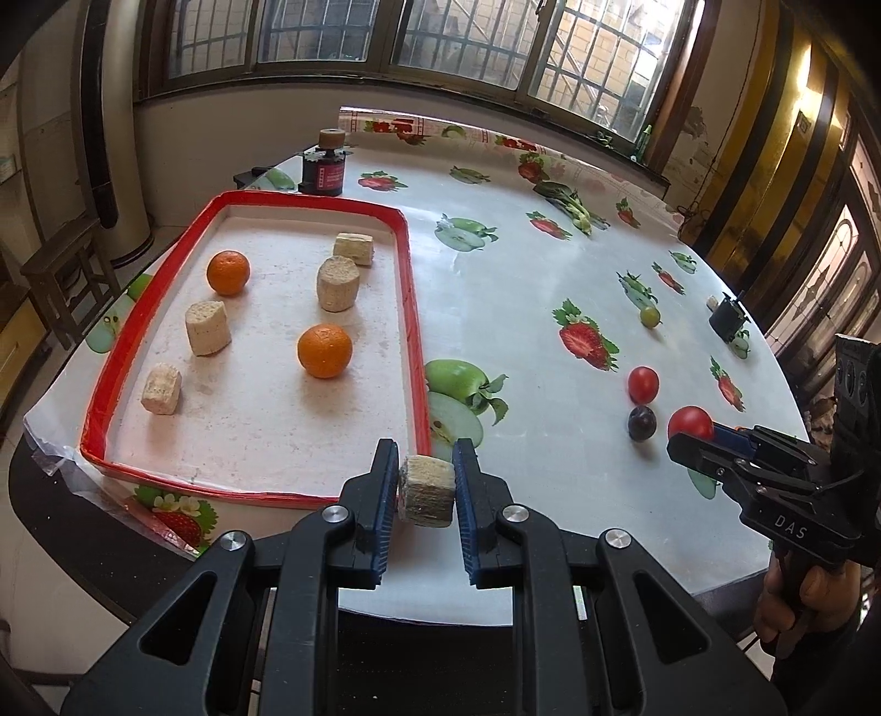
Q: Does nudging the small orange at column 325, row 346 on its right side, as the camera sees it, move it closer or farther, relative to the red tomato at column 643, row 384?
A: Farther.
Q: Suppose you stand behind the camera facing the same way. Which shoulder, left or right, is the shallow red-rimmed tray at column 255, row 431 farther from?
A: Right.
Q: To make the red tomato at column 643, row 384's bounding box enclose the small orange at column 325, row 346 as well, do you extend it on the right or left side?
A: Left.
